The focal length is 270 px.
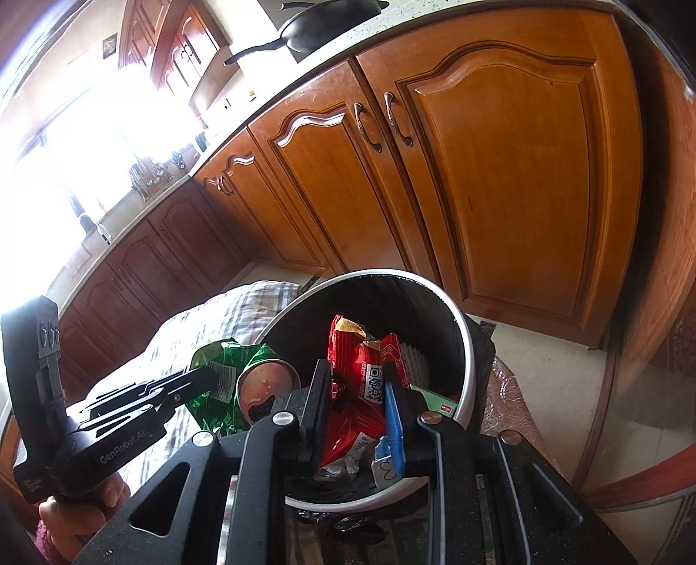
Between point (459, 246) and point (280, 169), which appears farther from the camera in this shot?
point (280, 169)

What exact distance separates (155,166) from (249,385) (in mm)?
1968

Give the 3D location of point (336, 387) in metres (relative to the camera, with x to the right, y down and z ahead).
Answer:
(-0.008, 0.038, 0.110)

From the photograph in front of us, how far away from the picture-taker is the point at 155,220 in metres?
1.163

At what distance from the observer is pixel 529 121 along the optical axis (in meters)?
0.259

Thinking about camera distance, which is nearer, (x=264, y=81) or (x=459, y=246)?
(x=459, y=246)

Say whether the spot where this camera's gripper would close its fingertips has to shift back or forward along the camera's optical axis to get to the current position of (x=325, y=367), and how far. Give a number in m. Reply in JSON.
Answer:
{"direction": "back", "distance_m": 0.020}

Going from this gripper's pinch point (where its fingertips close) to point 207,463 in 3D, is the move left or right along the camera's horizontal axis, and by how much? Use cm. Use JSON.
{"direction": "left", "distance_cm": 4.1}

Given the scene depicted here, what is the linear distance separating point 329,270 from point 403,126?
26.82 inches

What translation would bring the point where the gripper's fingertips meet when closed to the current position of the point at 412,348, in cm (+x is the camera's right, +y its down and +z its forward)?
(6.2, 1.7, 15.2)

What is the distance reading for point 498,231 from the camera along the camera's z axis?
1.486ft

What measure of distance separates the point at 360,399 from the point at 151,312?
1660 millimetres

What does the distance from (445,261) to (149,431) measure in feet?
2.063

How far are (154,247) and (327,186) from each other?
1.191m

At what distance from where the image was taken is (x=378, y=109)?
401 millimetres

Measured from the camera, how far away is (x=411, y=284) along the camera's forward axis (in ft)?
0.703

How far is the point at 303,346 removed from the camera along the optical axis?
0.270 m

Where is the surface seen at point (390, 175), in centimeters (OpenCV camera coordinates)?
(7.6, -25.4, 51.1)

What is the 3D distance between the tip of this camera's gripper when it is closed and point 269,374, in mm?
61

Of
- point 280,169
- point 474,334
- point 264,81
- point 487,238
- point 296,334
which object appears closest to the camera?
point 474,334

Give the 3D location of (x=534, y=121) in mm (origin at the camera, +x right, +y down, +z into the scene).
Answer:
(258, -254, 253)

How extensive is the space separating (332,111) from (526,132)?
0.375 m

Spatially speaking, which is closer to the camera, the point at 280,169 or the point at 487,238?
the point at 487,238

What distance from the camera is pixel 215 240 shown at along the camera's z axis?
56.99 inches

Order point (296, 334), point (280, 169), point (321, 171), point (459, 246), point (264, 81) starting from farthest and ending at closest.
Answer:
point (264, 81)
point (280, 169)
point (321, 171)
point (459, 246)
point (296, 334)

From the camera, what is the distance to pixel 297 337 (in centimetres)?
26.6

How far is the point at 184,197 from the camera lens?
124.6 cm
